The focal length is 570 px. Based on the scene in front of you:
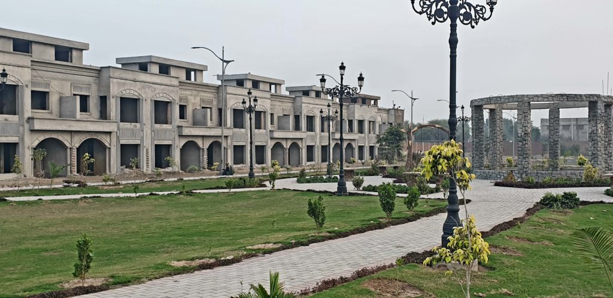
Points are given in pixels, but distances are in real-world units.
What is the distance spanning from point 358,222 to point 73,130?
92.5ft

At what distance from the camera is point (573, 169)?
41.8 meters

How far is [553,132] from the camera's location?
40.1 meters

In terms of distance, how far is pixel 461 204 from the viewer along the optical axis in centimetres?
2319

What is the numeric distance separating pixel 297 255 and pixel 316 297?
3776 millimetres

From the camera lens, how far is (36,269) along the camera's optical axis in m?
11.5

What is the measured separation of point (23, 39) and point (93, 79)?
18.0 feet

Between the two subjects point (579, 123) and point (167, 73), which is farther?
point (579, 123)

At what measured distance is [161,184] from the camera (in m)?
35.8

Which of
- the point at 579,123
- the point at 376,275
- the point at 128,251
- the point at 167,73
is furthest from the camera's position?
the point at 579,123

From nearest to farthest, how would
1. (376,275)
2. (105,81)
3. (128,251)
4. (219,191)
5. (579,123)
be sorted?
(376,275) < (128,251) < (219,191) < (105,81) < (579,123)

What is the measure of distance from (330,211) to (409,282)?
11.7 meters

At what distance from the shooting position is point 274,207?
76.9 ft

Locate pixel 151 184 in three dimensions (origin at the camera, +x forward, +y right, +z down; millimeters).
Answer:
(35844, -9769, 2202)

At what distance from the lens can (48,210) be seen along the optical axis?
72.0 ft

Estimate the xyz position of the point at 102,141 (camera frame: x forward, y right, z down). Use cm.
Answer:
(4222, -1510, -55)

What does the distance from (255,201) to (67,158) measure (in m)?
19.7

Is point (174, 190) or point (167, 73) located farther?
point (167, 73)

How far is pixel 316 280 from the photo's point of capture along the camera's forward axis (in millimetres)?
10055

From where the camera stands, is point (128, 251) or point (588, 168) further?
point (588, 168)

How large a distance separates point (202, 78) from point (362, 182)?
29.0 metres

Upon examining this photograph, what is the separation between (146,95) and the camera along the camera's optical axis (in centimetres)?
4603

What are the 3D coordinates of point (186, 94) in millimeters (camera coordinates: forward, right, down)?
(51781, -10904, -4976)
